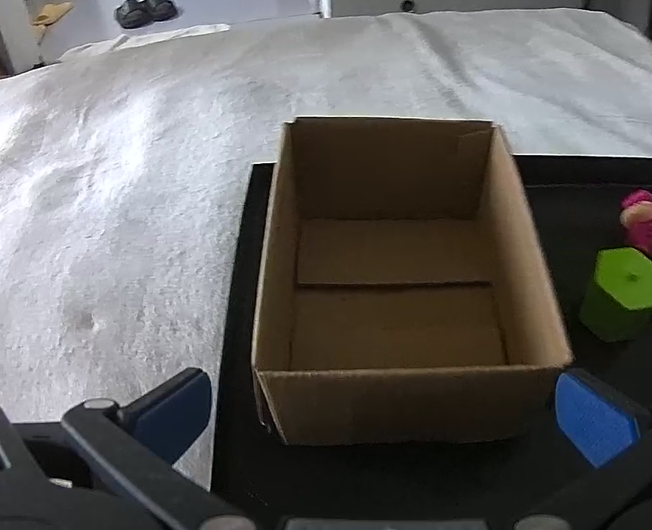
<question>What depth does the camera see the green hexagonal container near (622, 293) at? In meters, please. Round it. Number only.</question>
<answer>0.29</answer>
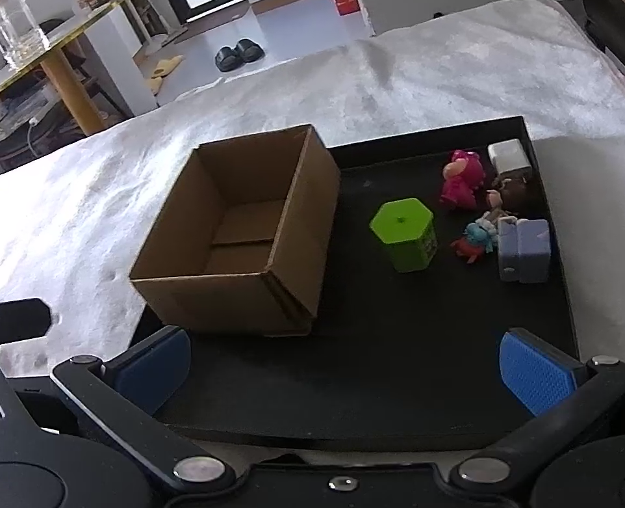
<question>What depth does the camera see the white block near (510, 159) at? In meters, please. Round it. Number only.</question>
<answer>0.43</answer>
